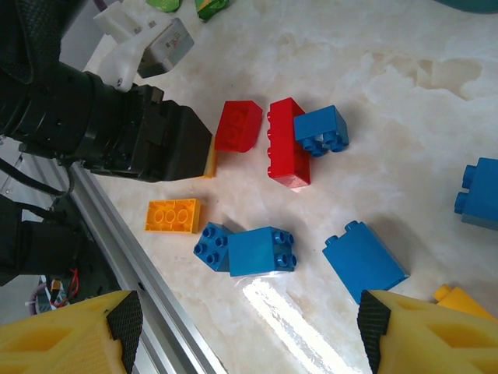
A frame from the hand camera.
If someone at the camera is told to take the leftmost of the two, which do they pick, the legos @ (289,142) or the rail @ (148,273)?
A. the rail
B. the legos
A
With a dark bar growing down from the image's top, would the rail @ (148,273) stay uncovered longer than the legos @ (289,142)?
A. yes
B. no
A
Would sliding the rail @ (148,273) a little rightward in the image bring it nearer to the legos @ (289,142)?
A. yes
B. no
A
